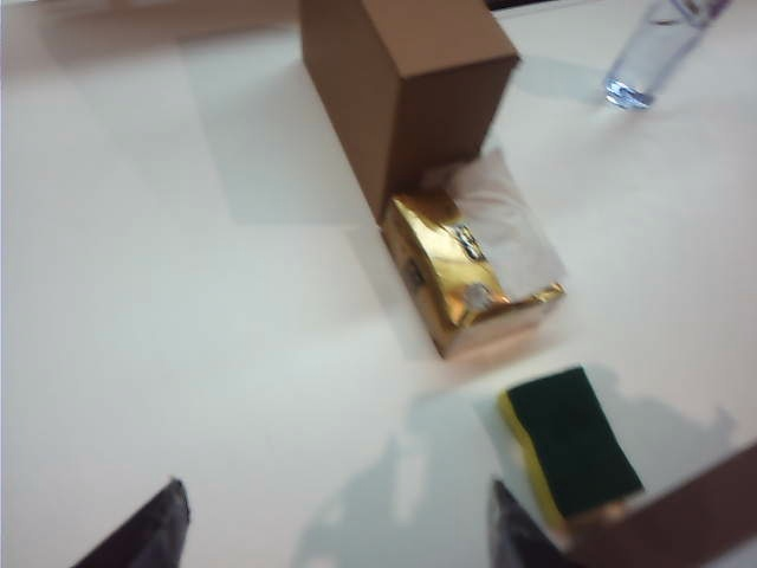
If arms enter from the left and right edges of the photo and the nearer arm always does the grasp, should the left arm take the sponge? No.
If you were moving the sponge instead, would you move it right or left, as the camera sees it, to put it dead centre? Left.
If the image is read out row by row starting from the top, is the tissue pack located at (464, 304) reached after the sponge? No.
